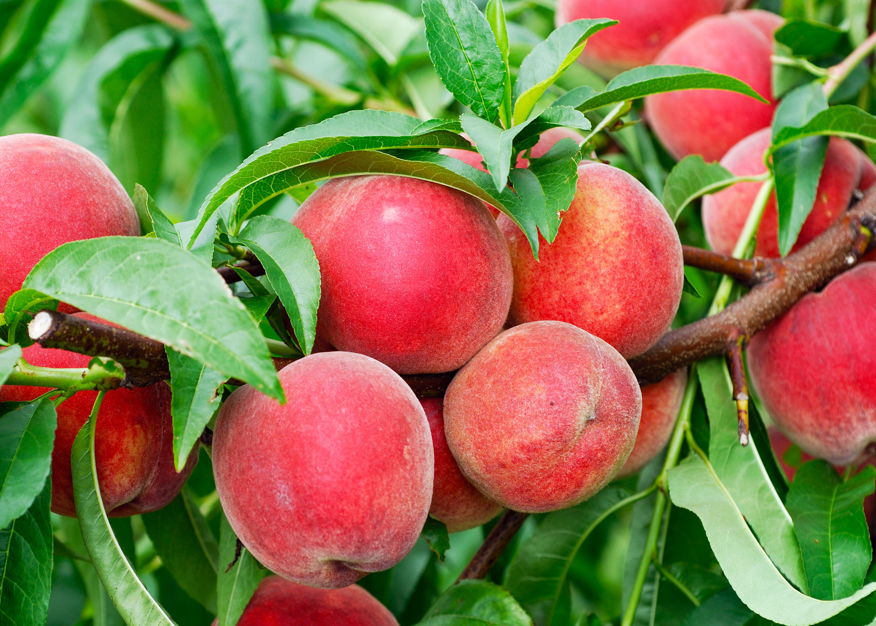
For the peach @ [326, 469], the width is 0.069 m.
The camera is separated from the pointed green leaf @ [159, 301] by 0.332 m.
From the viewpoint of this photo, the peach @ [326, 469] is 0.359 m away.
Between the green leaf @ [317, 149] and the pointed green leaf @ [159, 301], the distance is 0.086 m.
